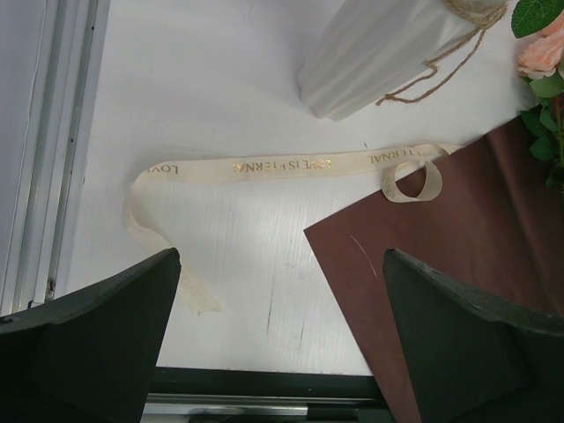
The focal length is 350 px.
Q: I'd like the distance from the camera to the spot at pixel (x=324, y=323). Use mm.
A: Looks like 401 millimetres.
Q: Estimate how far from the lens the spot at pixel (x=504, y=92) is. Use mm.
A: Close to 444 millimetres.
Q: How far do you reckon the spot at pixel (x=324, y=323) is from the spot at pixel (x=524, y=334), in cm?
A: Best guess: 35.4 centimetres.
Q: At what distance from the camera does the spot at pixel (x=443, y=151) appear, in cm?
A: That's 42.5 centimetres.
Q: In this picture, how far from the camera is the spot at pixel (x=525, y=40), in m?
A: It's 0.448 metres away.
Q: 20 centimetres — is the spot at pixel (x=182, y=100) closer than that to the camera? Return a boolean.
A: False
